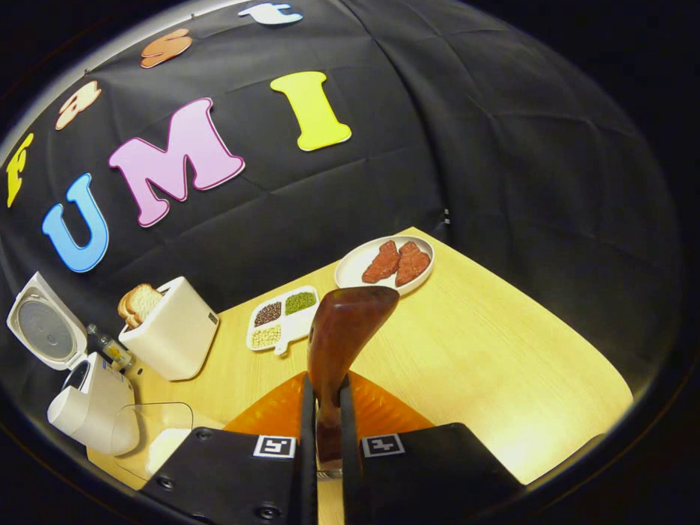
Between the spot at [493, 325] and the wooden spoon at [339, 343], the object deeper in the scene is the spot at [493, 325].
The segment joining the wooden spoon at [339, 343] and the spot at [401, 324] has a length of 10.1 inches.
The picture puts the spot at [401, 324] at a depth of 12.9 inches.
